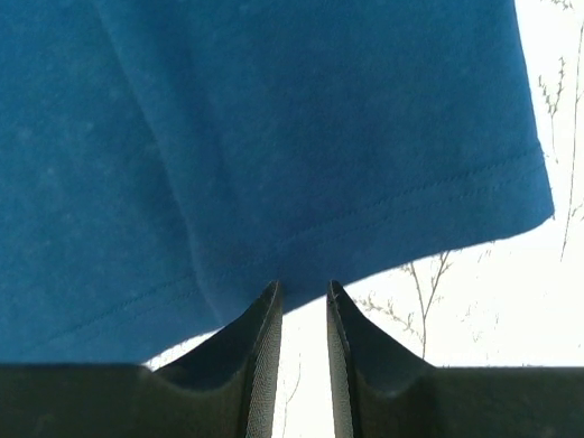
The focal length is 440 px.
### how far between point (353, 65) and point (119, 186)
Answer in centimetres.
approximately 8.5 cm

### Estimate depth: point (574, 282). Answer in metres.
approximately 0.173 m

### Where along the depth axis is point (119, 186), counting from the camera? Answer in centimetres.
approximately 14.8 cm

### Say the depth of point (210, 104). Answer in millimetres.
approximately 137 mm

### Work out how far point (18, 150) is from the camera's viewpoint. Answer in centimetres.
approximately 14.1 cm

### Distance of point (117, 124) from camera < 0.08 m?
no

